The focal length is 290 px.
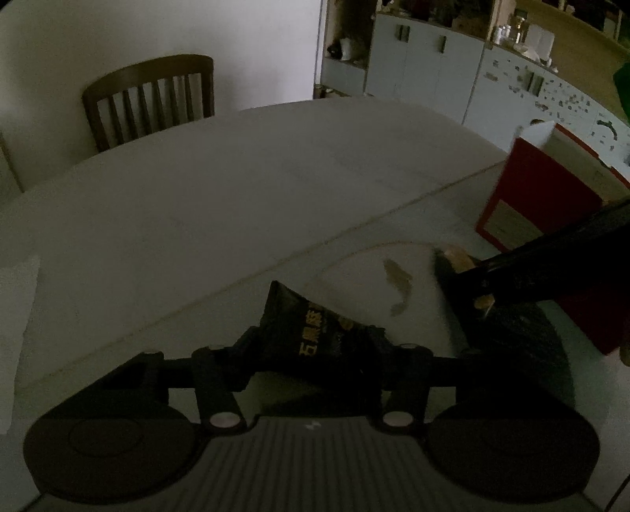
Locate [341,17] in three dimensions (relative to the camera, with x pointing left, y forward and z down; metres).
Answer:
(-0.284, 2.161, -2.410)

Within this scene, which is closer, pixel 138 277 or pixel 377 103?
pixel 138 277

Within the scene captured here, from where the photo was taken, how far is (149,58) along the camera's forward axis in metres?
0.693

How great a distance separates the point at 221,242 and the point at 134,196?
4.93 inches

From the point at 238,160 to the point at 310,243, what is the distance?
0.146 metres

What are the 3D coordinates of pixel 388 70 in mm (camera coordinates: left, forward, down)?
(-622, 2017, -1588)

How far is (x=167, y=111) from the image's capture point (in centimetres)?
85.9

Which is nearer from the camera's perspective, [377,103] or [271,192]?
[271,192]

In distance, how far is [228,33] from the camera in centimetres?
79.4

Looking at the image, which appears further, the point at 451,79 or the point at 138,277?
the point at 451,79

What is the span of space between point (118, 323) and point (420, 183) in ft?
1.053

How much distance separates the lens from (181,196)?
261 millimetres

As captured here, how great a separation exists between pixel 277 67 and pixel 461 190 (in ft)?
3.428

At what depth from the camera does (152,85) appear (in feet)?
2.485

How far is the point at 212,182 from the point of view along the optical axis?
279 millimetres

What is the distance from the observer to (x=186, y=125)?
14.45 inches

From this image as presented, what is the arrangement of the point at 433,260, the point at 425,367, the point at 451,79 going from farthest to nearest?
1. the point at 451,79
2. the point at 433,260
3. the point at 425,367

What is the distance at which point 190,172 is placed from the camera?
28.8 cm

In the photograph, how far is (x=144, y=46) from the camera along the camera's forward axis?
65.0 cm

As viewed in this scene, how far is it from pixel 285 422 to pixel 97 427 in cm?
4.5

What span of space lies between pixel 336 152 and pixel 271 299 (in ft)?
0.783

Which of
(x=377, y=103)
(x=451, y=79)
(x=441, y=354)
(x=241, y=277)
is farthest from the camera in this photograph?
(x=451, y=79)

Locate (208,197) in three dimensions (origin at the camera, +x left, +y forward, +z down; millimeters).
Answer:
(98, 263, -62)
